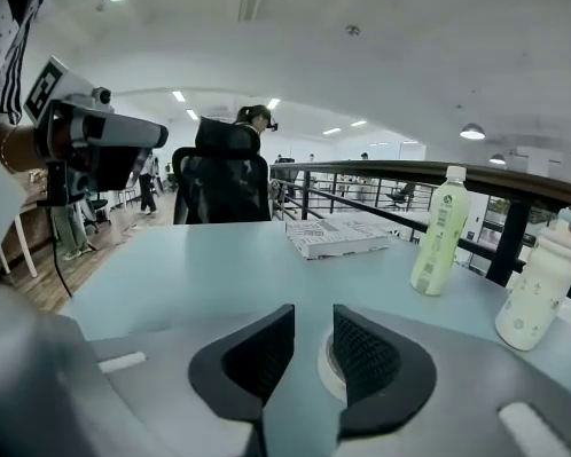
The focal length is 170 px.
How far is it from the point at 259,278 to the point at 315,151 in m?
5.473

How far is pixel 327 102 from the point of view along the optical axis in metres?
2.603

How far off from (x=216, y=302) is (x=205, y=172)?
644mm

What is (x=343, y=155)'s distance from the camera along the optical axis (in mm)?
4936

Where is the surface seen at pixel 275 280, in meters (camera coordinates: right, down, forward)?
(-0.018, 0.090, 0.302)

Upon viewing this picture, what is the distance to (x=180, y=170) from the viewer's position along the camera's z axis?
2.057ft

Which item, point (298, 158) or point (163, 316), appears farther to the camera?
point (298, 158)

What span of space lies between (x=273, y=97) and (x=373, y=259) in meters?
3.046

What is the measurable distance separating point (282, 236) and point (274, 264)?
149 mm

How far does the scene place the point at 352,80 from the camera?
2402 millimetres

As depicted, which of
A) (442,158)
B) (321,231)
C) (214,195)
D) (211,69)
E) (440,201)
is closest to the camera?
(440,201)

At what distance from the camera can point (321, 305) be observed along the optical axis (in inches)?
9.56

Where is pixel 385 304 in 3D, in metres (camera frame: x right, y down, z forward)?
(0.153, 0.122, 0.234)

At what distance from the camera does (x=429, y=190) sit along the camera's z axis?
433.6 centimetres

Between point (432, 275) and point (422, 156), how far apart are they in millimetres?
5734

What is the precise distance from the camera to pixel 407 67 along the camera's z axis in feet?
6.916

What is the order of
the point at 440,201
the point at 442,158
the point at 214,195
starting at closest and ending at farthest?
the point at 440,201 < the point at 214,195 < the point at 442,158

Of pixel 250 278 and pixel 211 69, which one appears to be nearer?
pixel 250 278

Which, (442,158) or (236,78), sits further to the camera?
(442,158)

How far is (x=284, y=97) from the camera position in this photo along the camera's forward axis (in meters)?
2.460

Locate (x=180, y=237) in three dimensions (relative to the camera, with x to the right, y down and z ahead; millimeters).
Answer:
(-287, 27, 451)

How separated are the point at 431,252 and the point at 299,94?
3215 mm

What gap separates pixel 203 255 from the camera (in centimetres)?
37.1
